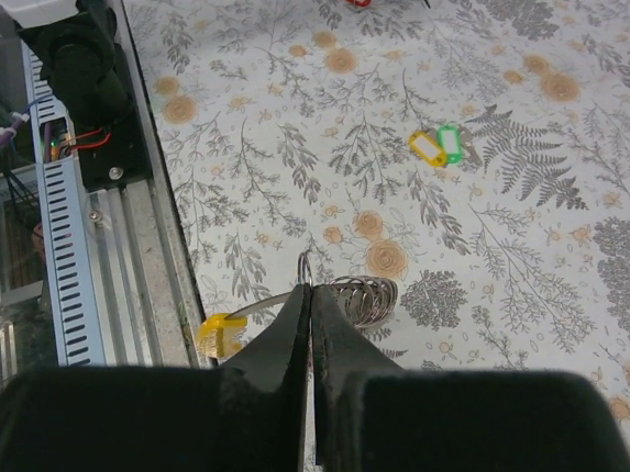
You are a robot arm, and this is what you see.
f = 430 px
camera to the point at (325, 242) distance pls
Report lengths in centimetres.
43.1 cm
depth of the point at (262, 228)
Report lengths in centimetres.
43.6 cm
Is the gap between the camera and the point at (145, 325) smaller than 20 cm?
no
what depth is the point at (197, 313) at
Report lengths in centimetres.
40.2 cm
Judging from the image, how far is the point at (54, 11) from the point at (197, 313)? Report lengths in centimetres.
27.7 cm
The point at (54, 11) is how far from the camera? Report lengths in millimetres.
340 mm
